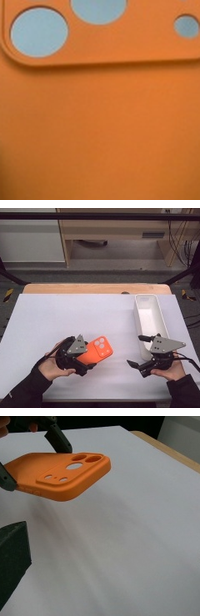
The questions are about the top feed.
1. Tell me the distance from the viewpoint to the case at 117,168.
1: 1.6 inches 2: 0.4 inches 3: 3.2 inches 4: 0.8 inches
3: 3.2 inches
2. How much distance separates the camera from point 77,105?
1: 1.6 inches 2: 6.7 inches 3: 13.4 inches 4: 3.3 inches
4: 3.3 inches
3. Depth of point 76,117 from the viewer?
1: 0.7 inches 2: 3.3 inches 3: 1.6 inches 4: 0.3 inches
2: 3.3 inches
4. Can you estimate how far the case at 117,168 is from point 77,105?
0.7 inches
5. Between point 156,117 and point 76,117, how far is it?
0.8 inches
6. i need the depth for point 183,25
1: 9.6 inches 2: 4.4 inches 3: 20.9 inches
1: 9.6 inches
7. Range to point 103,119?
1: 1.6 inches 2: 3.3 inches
2: 3.3 inches
